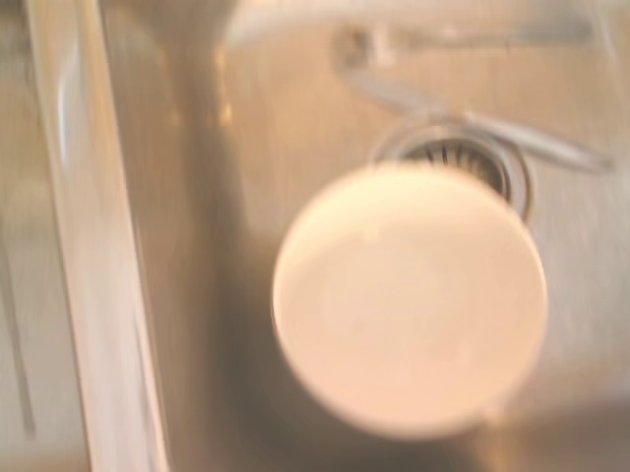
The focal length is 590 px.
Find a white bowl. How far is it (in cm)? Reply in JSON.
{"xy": [409, 294], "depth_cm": 33.8}
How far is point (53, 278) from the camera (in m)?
0.41
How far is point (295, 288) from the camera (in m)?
0.33
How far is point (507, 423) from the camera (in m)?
0.41
